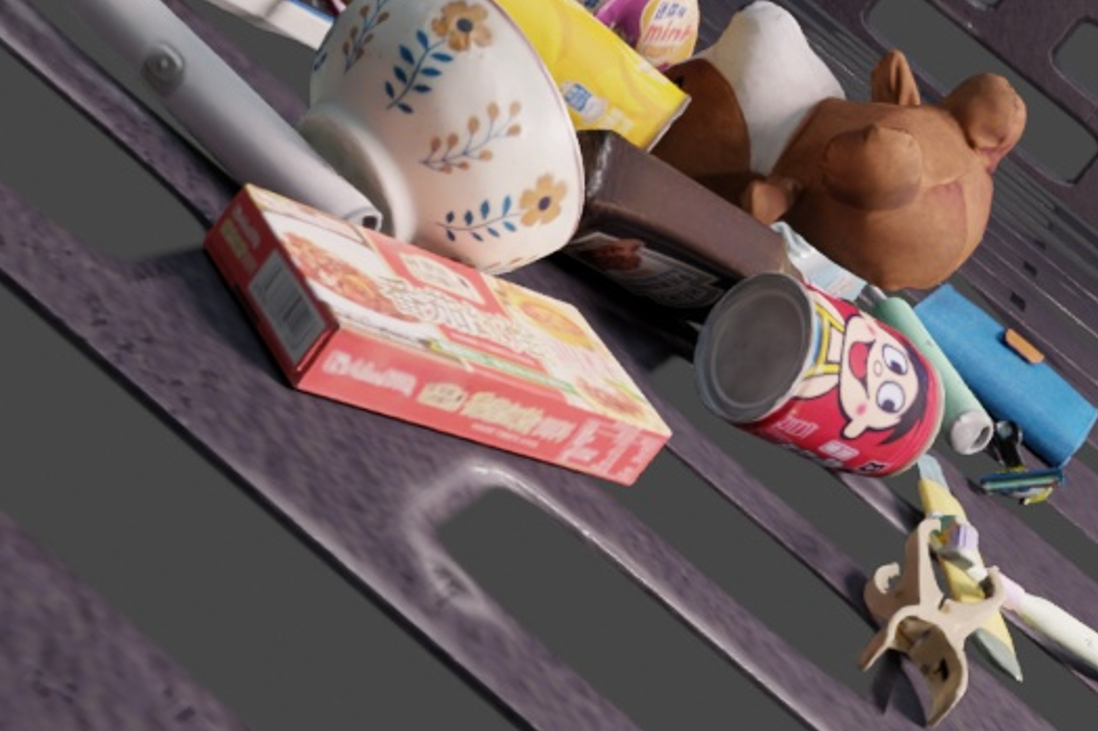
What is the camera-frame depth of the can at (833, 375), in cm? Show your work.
Edges: (703, 322), (936, 435)
Physical span parallel to the image plane ≈ 10.9 cm
Span in pixels = √((936 − 703)² + (435 − 322)²) = 259 px
Focal length ≈ 1920 px
Distance from the camera = focal length × physical span / span in pixels = 1920 × 10.9 / 259 = 80.8 cm
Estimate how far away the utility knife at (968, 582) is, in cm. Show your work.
Edges: (930, 454), (1018, 681)
Physical span parallel to the image plane ≈ 10.6 cm
Span in pixels = √((1018 − 930)² + (681 − 454)²) = 243 px
Distance from the camera = focal length × physical span / span in pixels = 1920 × 10.6 / 243 = 83.8 cm
